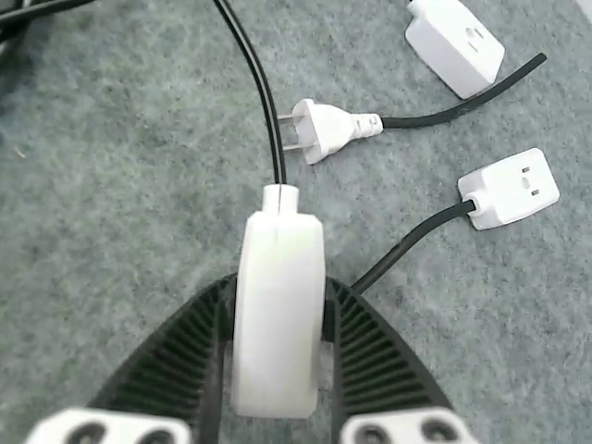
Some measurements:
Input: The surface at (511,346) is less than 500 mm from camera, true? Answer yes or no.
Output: yes
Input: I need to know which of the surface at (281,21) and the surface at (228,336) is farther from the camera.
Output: the surface at (281,21)
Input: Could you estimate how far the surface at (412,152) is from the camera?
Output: about 201 mm
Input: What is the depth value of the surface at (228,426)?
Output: about 132 mm
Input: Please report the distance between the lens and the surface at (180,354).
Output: about 93 mm
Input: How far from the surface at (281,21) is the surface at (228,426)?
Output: about 160 mm
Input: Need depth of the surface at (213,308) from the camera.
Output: about 109 mm
